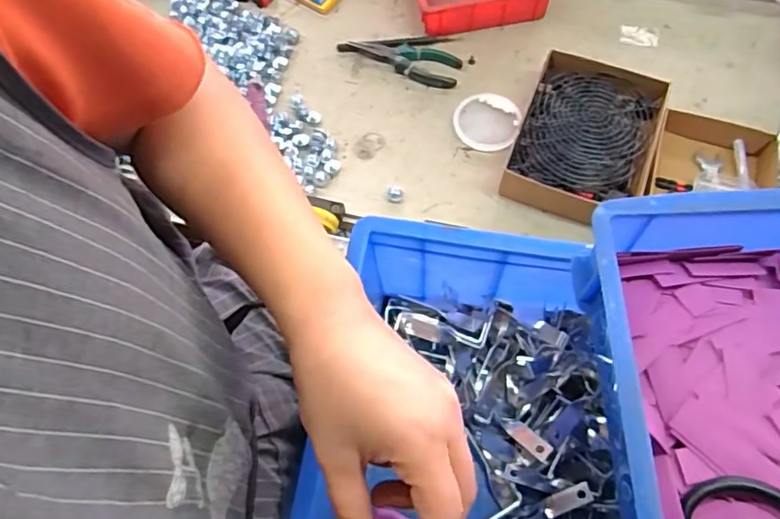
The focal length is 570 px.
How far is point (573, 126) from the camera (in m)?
0.705
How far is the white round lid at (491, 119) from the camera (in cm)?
76.8
